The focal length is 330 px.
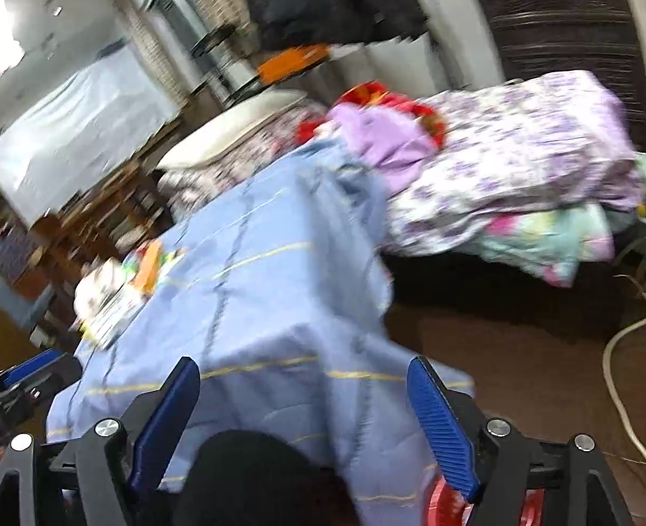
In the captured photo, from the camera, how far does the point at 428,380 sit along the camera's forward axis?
0.100 meters

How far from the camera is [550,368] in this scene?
55.5cm

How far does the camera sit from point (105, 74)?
2454mm

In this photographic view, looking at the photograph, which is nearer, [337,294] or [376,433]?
[376,433]

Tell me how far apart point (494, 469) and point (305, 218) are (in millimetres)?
378

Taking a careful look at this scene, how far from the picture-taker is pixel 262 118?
136.7 cm

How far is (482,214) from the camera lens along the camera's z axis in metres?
0.543

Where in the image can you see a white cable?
[607,366]

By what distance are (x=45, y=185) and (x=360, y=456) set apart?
347.5 centimetres

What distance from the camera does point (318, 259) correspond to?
358mm

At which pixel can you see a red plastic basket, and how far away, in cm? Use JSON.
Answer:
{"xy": [443, 520], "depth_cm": 33.7}

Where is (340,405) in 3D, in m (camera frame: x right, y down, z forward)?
(0.017, 0.129, 0.279)

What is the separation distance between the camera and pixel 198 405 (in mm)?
308

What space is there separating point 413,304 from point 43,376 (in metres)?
0.860

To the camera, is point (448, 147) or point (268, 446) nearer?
point (268, 446)

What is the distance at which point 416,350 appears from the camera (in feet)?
2.522

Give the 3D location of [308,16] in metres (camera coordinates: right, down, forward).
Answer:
(-0.033, -0.738, 0.782)

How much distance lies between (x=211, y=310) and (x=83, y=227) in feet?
3.600

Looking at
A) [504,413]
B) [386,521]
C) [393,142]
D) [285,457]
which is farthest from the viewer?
[393,142]
